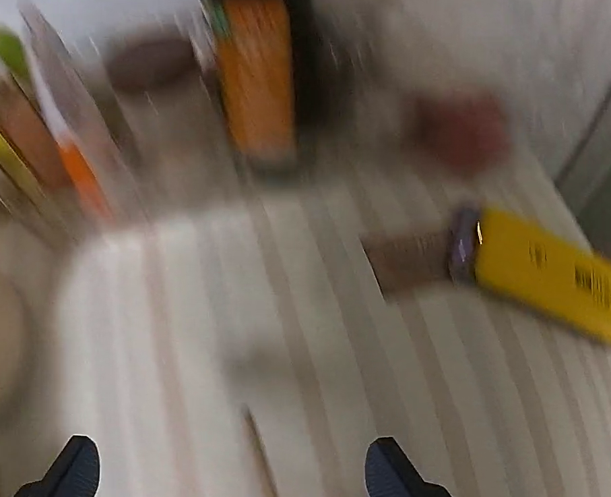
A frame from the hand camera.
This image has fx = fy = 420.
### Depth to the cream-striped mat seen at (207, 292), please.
about 32.7 cm

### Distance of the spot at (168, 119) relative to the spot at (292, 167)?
about 11.4 cm

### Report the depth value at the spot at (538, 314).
about 33.2 cm

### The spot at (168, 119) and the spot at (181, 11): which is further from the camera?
the spot at (181, 11)

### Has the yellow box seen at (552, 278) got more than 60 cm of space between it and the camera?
no

